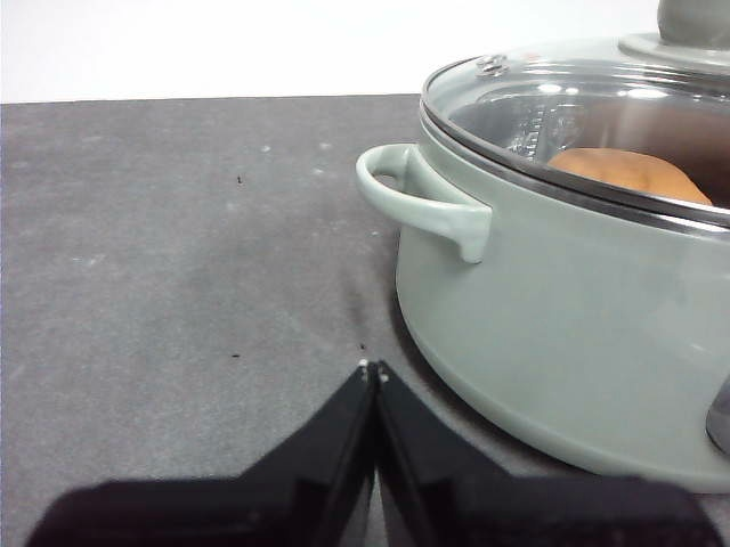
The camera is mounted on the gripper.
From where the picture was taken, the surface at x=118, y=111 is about 66.0 cm away.
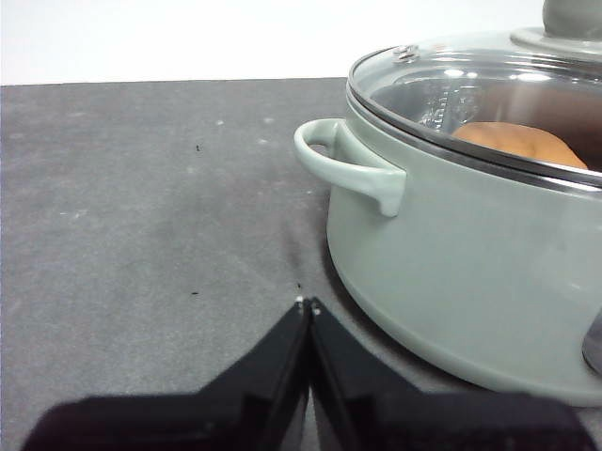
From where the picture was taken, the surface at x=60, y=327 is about 26.7 cm away.
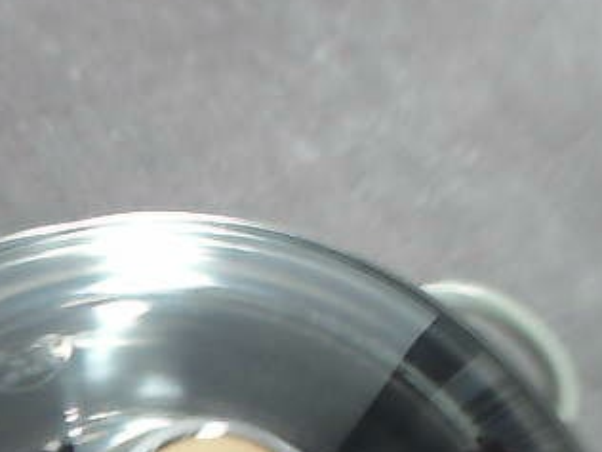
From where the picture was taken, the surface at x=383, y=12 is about 58.1 cm away.
